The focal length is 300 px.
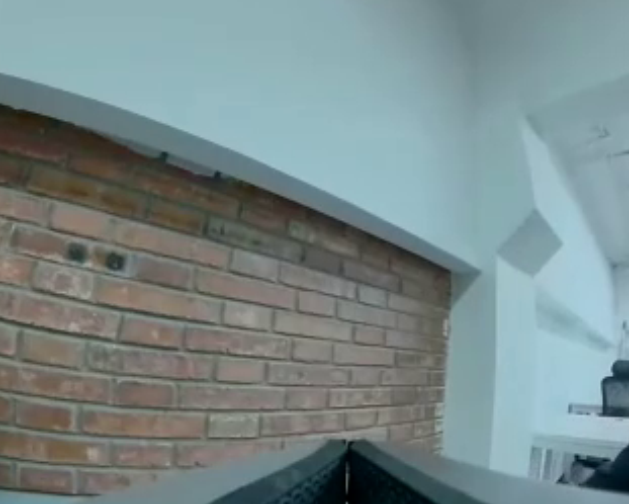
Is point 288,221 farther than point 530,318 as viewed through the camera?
No

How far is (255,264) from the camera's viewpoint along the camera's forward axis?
69.4 centimetres

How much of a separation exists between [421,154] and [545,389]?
6.572 feet

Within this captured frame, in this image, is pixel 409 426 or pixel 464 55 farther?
pixel 464 55

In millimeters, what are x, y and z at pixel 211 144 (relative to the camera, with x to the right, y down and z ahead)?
(-191, -200, 556)

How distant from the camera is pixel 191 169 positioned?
64.4 centimetres

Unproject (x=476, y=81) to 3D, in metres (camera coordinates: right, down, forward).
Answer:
(0.786, -0.892, 1.349)

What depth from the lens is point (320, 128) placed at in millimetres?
700

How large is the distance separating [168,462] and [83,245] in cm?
44.0

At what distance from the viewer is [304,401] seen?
68.2cm

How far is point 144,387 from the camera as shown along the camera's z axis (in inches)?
20.06

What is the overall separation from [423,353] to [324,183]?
67.0 cm

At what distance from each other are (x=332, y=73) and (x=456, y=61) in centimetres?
90.9

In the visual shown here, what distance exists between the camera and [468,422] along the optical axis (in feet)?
2.84

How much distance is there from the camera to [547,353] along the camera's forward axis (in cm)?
179.9

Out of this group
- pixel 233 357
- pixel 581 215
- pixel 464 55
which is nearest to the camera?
pixel 233 357

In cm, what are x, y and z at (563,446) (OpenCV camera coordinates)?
(120.9, 92.7, 100.8)

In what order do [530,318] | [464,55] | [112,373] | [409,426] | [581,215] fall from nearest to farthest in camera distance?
[112,373] → [409,426] → [530,318] → [464,55] → [581,215]

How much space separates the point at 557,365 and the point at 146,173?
2843 millimetres

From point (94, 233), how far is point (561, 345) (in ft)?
9.93

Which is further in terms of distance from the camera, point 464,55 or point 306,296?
point 464,55

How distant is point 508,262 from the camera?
103.2 centimetres

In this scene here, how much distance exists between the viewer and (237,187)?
0.71 m
